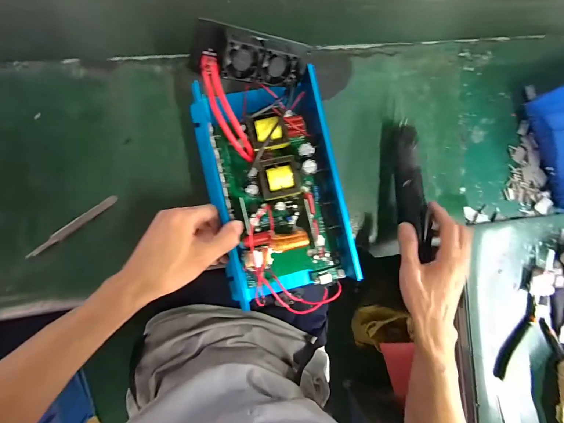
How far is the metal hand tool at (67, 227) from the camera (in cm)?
34.6
